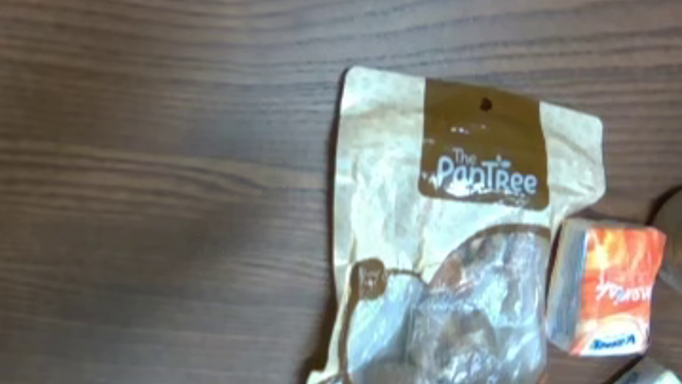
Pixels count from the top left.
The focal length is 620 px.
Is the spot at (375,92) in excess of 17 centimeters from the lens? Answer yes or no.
yes
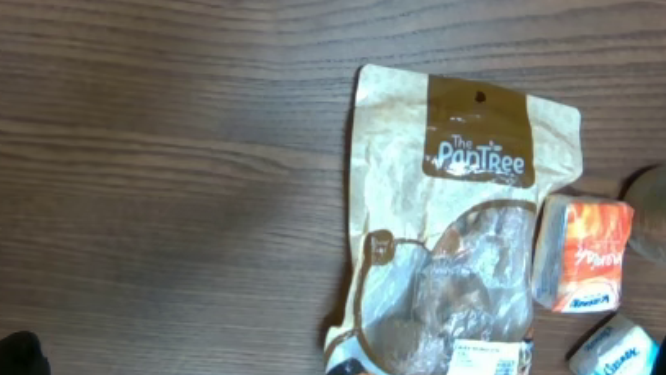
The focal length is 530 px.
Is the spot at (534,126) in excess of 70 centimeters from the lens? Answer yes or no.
no
